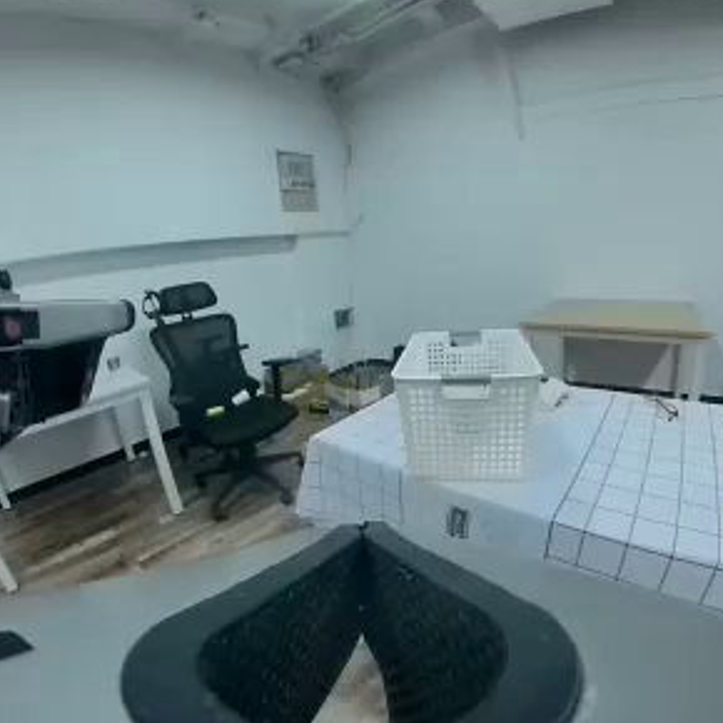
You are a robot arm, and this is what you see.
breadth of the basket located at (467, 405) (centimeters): 24.1
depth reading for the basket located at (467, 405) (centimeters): 61.9
